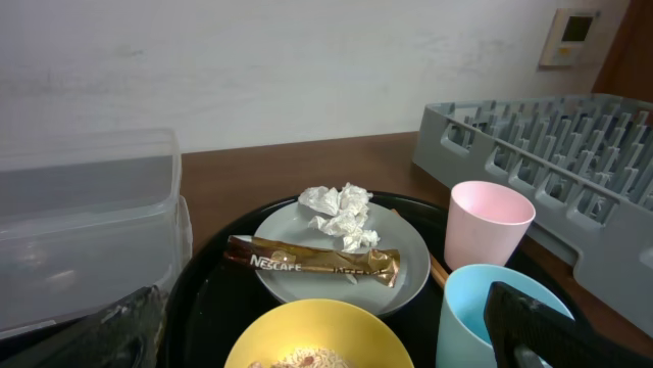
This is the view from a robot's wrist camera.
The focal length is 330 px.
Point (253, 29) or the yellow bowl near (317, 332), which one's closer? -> The yellow bowl near (317, 332).
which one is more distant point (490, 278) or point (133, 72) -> Point (133, 72).
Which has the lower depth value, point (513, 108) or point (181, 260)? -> Going with point (181, 260).
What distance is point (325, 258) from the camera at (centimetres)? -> 32.3 cm or so.
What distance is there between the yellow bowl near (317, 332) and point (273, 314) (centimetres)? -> Around 4.1 cm, point to point.
